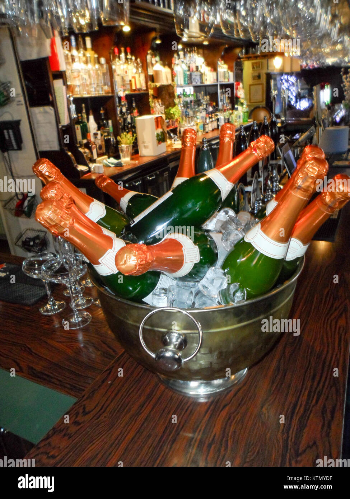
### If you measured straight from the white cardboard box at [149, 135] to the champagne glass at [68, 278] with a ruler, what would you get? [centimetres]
178.0 cm.

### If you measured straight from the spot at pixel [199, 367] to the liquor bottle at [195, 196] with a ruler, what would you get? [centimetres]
32.0 cm.

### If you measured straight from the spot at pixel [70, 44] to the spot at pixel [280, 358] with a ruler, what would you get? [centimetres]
205.1 cm.

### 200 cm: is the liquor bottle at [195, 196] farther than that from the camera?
No.

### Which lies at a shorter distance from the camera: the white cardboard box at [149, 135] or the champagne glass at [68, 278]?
The champagne glass.

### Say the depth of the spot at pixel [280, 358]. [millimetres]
764 mm.

